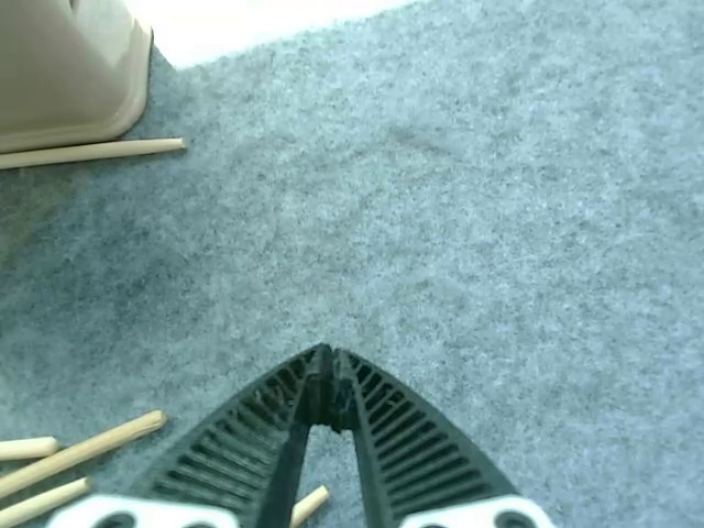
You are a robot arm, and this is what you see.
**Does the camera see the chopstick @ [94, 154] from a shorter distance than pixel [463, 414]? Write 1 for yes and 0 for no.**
0

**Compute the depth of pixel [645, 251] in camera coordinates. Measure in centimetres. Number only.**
17.0

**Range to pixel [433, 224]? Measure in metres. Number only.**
0.178

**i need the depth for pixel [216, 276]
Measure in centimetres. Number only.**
17.7

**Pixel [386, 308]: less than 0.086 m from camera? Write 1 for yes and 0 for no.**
0

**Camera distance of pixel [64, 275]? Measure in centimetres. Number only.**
18.1

